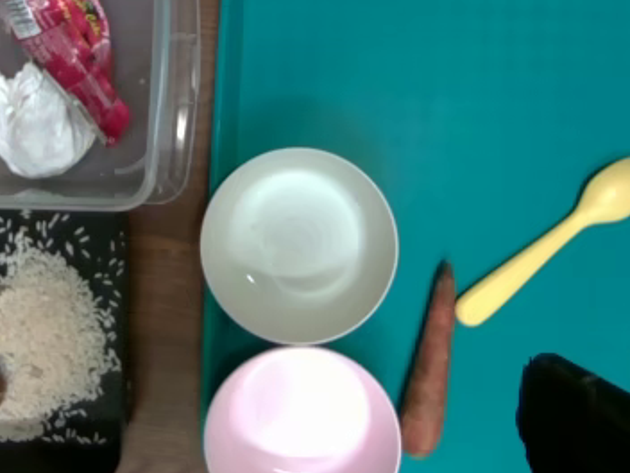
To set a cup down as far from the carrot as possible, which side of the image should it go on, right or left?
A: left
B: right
A
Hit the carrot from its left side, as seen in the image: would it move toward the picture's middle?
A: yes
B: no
B
